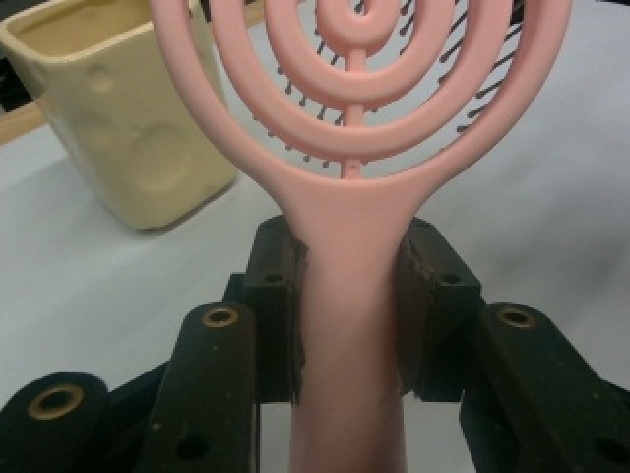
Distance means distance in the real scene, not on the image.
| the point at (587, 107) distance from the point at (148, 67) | 29 centimetres |
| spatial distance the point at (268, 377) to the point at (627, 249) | 23 centimetres |
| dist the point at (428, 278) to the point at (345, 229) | 2 centimetres |
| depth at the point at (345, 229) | 8 centimetres |
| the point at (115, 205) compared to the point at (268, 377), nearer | the point at (268, 377) |
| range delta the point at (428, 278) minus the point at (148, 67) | -13 centimetres |
